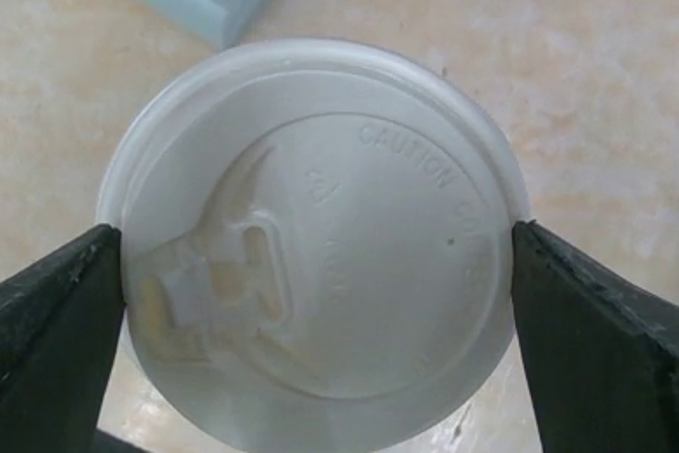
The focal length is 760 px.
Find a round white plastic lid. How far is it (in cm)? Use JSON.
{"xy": [314, 199], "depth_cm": 14.3}
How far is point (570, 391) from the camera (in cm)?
11.1
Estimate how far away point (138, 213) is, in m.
0.143
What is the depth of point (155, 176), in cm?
14.2
